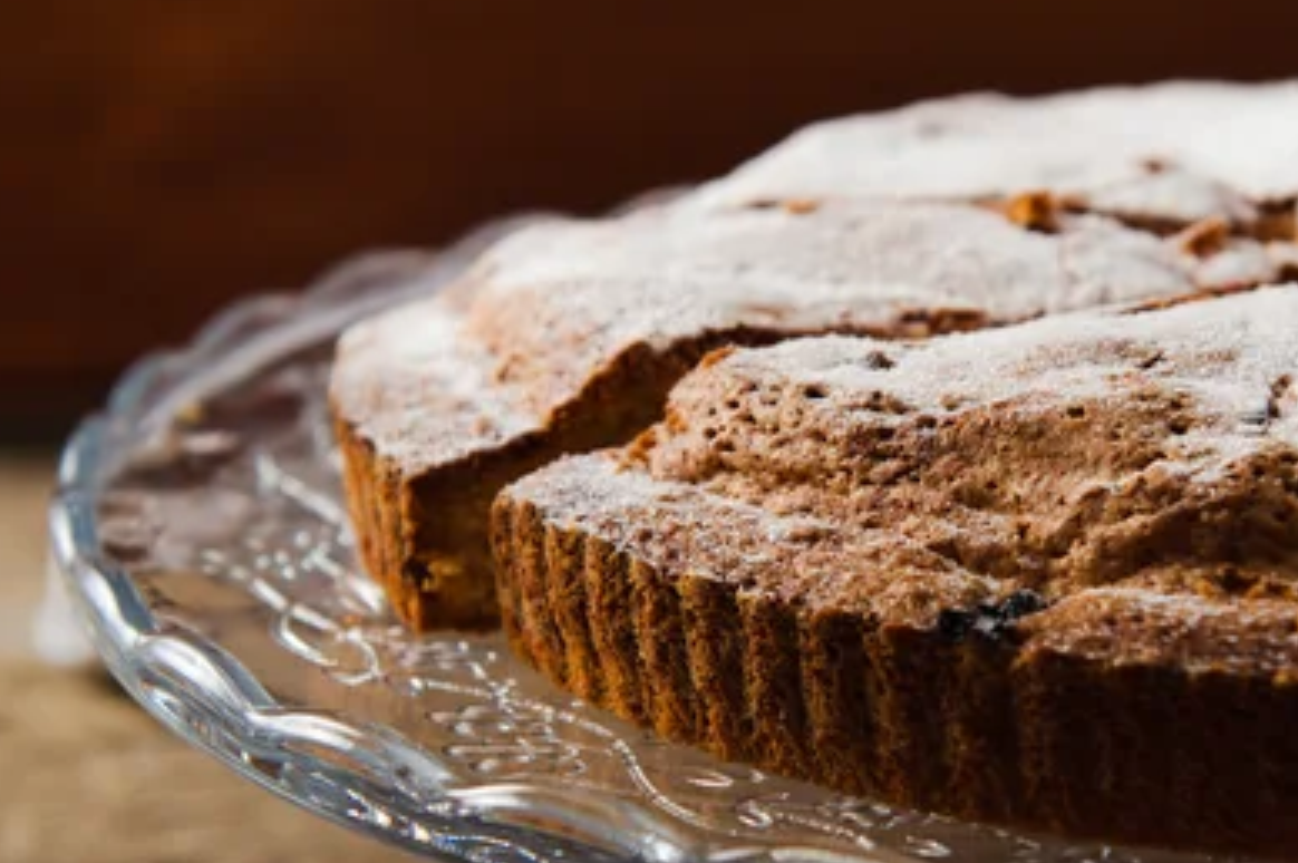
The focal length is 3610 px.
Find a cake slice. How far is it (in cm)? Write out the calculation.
Location: (647, 329)
Edge pixels: (346, 443), (1269, 255)
Size in pixels = √((1269 - 346)² + (443 - 255)²) = 942 px
Physical size ≈ 11.5 cm
Depth = focal length × physical size / size in pixels = 3610 × 11.5 / 942 = 44.1 cm
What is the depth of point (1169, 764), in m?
0.36
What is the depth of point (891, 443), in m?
0.39
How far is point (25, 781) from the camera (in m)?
0.53
